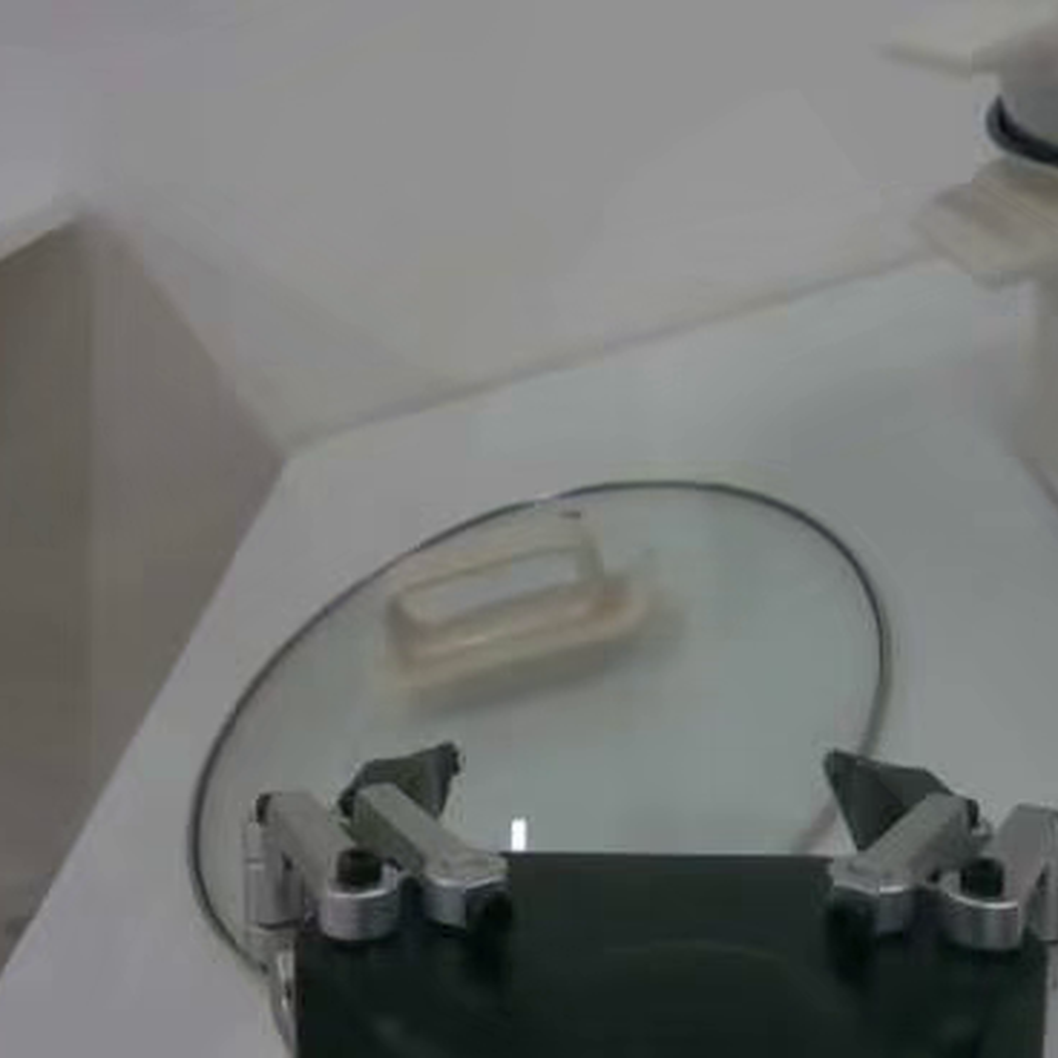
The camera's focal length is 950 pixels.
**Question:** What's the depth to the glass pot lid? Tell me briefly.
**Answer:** 36.6 cm from the camera.

